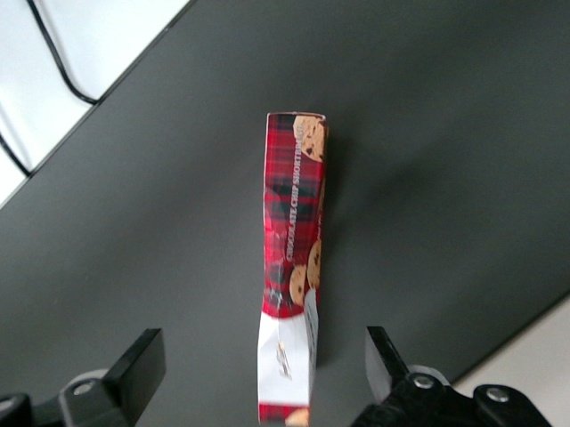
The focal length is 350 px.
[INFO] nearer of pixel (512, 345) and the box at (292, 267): The box at (292, 267)
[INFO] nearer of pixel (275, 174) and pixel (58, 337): Pixel (275, 174)
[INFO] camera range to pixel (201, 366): 0.350m
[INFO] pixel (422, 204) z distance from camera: 0.315m
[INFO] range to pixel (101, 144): 0.331m
